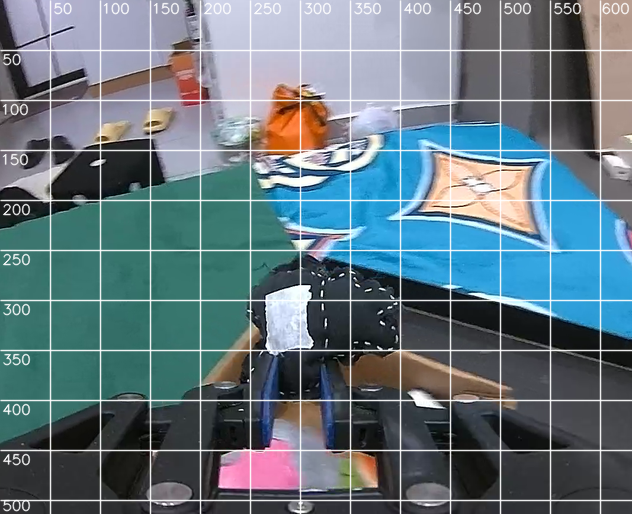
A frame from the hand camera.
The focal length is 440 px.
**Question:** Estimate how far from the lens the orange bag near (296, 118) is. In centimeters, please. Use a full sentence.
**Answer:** The distance between the camera and the orange bag near (296, 118) comes out to 132.0cm.

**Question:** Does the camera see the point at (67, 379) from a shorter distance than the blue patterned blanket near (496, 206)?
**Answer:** Yep.

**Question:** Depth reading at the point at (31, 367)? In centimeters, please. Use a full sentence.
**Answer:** From where the picture was taken, the point at (31, 367) is about 36.5cm away.

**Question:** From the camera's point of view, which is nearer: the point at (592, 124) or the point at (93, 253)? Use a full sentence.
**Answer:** For the point at (592, 124) versus the point at (93, 253), closer to the camera is the point at (93, 253).

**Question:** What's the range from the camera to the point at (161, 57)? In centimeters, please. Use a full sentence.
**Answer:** Along the camera's viewing axis, the point at (161, 57) is 230.1cm out.

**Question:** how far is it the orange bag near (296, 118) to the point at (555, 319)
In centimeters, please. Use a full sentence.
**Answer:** A string stretched from the orange bag near (296, 118) to the point at (555, 319) would measure 114.4cm.

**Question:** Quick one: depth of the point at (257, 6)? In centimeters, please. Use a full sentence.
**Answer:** The distance from the camera to the point at (257, 6) is 126.8cm.

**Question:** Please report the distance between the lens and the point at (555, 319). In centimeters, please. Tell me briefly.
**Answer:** From the lens, the point at (555, 319) is about 31.1cm away.

